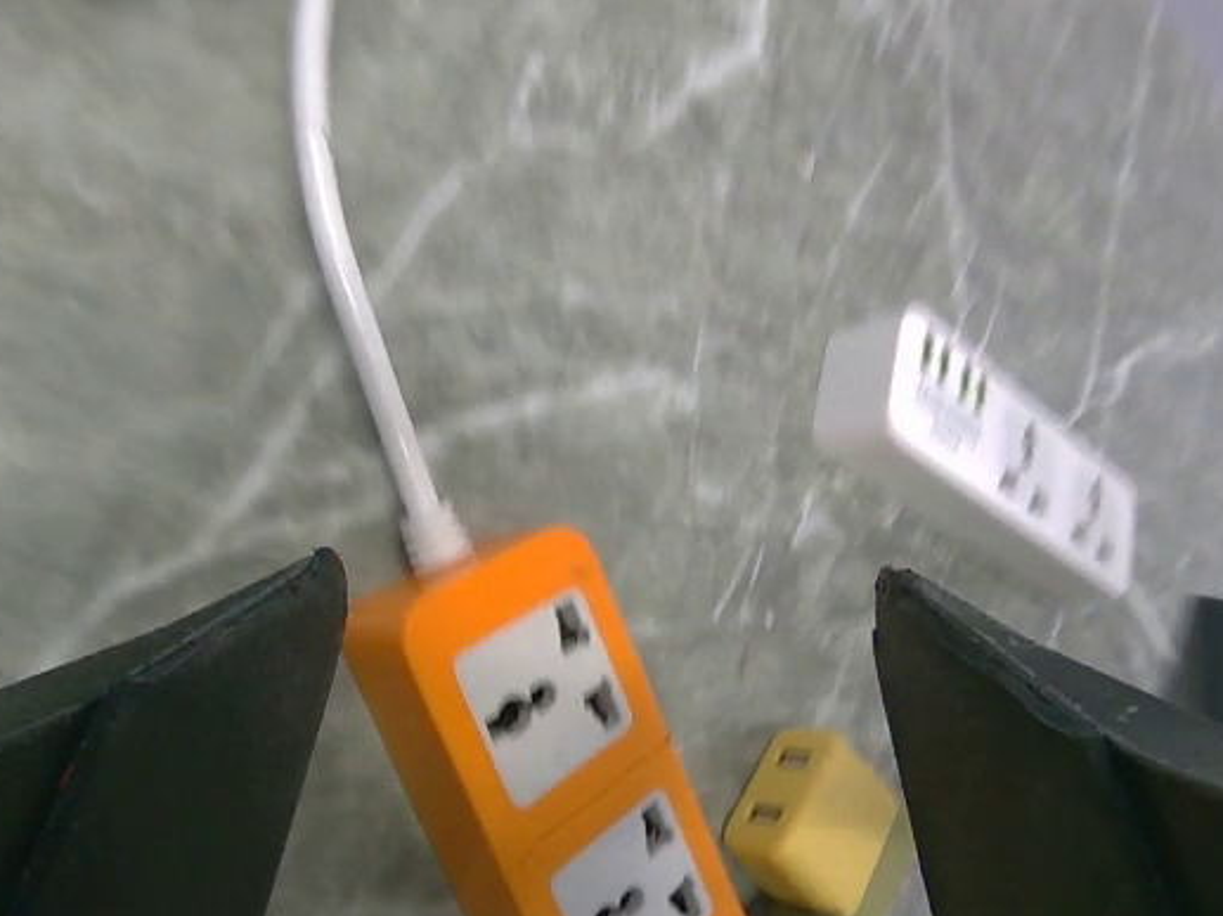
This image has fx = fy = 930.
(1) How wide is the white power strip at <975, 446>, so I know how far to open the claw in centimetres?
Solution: roughly 5.7 centimetres
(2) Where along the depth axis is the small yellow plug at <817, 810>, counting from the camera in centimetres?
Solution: roughly 24.6 centimetres
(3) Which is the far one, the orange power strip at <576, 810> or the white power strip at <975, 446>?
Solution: the white power strip
